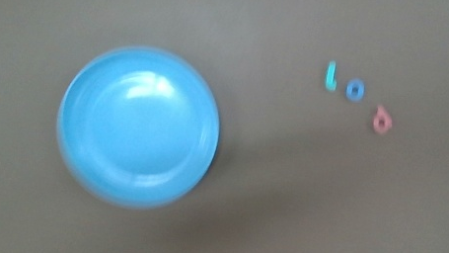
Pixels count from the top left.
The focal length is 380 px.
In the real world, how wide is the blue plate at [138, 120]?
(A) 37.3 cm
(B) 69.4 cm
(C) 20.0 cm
(C) 20.0 cm
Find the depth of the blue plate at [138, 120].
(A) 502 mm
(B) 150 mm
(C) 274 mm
(A) 502 mm
